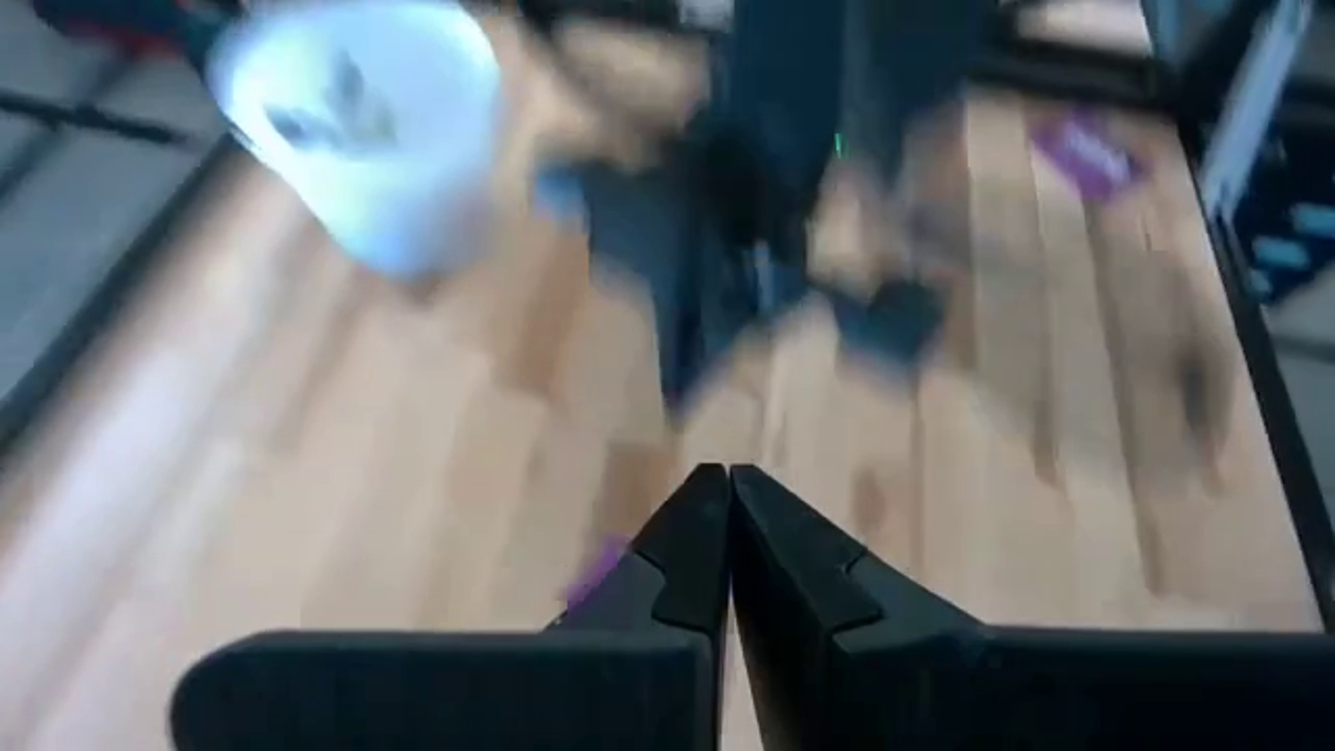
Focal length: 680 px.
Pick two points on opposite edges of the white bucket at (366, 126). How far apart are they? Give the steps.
Physical span ≈ 13.2 cm
Edges: (238, 140), (495, 140)
Span in pixels = 495 - 238 = 257 px
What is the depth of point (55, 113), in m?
1.701
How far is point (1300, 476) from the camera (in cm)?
40.6
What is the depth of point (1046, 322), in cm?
45.9
